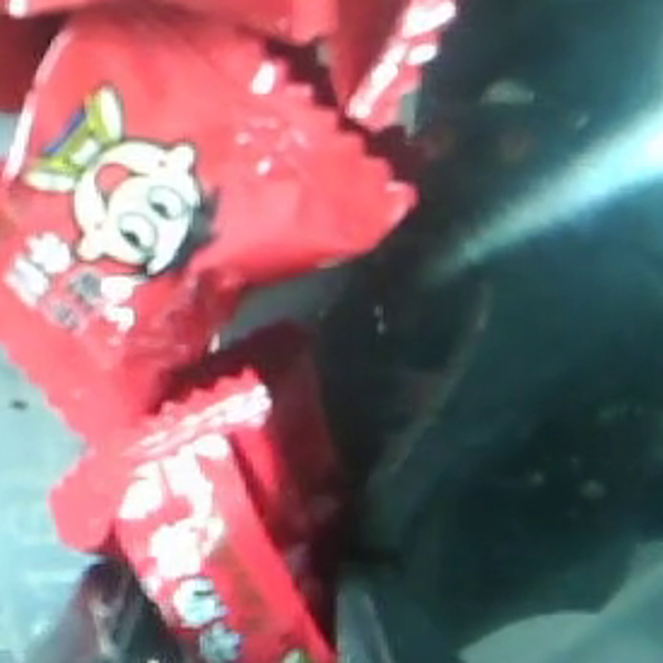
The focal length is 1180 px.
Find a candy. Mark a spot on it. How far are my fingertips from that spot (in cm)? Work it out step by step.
Where the fingertips would meet: pixel (244, 649), depth ≈ 12.0 cm
Candy: pixel (174, 179), depth ≈ 9.5 cm
Ahead = object depth − fingertip depth = 9.5 − 12.0 = -2.5 cm
Right of the fingertips ≈ -0.5 cm
Down from the fingertips ≈ -4.4 cm
Straight-line distance = √(ahead² + right² + down²) = √((-2.5)² + (-0.5)² + (-4.4)²) = 5.1 cm
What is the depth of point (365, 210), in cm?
9.4
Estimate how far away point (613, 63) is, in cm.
10.3
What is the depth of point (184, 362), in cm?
10.0
